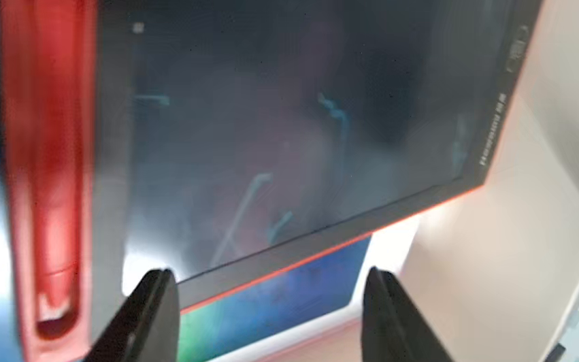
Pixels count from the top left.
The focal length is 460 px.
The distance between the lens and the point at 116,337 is 0.078 meters.
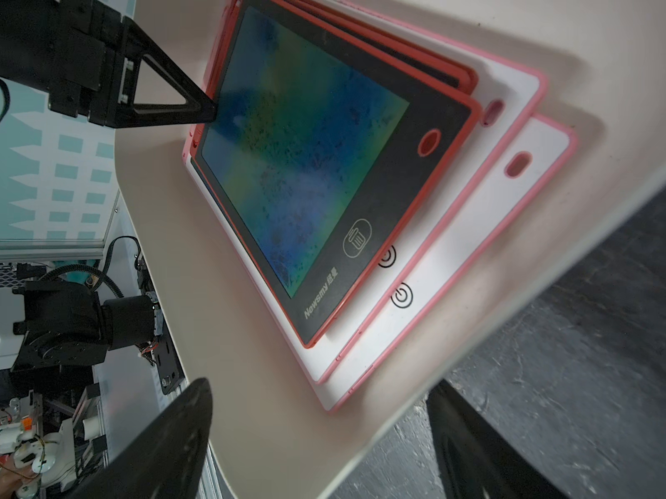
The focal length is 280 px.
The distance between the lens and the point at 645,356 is 0.107 meters.
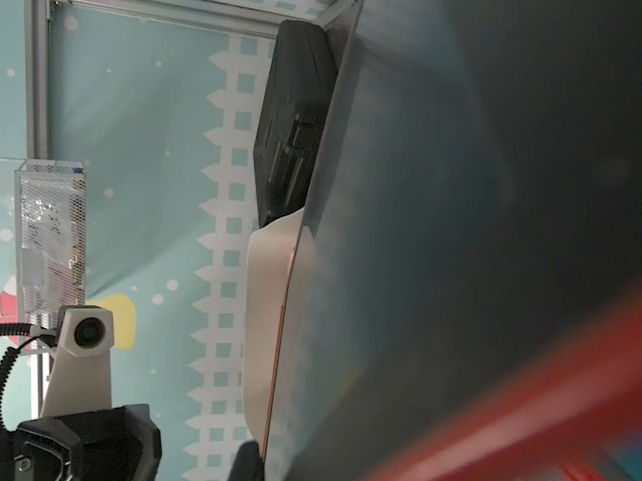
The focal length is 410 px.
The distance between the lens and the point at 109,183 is 0.670 meters.
